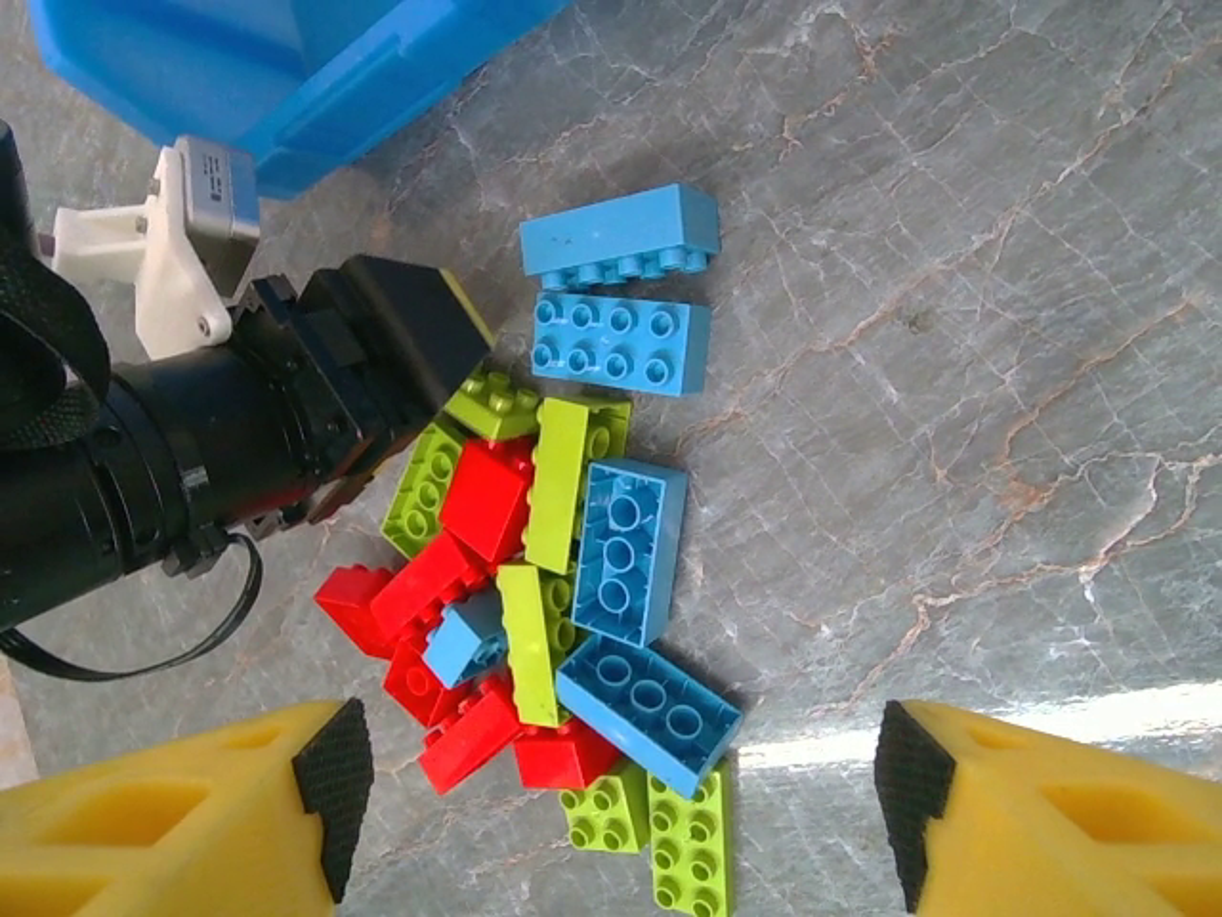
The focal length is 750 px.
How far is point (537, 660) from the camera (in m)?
0.29
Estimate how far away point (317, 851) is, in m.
0.08
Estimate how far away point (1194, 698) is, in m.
0.21
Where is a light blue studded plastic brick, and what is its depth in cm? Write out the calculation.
Location: (634, 497)
Edges: (616, 638), (640, 462)
Span in the image = √((640 − 616)² + (638 − 462)²) = 178 px
True span ≈ 6.6 cm
Distance from the camera = focal length × true span ÷ span in the image = 750 × 6.6 ÷ 178 = 27.8 cm
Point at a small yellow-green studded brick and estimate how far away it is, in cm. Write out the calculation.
Location: (608, 812)
Edges: (564, 811), (646, 807)
Span in the image = √((646 − 564)² + (811 − 807)²) = 82 px
True span ≈ 3.4 cm
Distance from the camera = focal length × true span ÷ span in the image = 750 × 3.4 ÷ 82 = 31.1 cm
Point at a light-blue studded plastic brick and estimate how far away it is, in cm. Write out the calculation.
Location: (621, 688)
Edges: (572, 654), (719, 760)
Span in the image = √((719 − 572)² + (760 − 654)²) = 181 px
True span ≈ 6.5 cm
Distance from the camera = focal length × true span ÷ span in the image = 750 × 6.5 ÷ 181 = 26.9 cm
